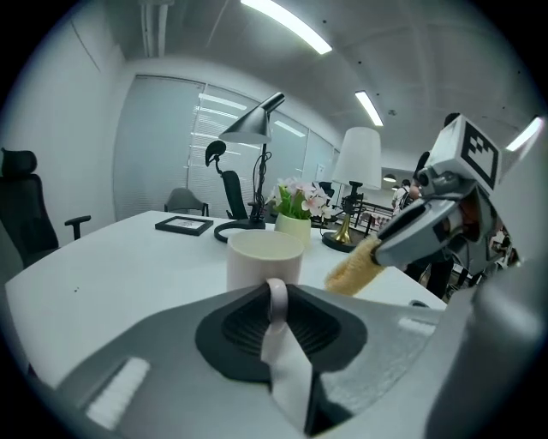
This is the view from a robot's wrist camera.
### From this vantage point, how far off is pixel (330, 130)?
Looking through the camera, pixel (330, 130) is about 275.4 cm away.

### depth from camera for pixel (342, 180)
Seen from the camera, pixel (342, 180) lies at a depth of 35.2 cm.

### At what distance from the camera does pixel (360, 180) appear?
From the viewpoint of this photo, pixel (360, 180) is 30.4 cm away.

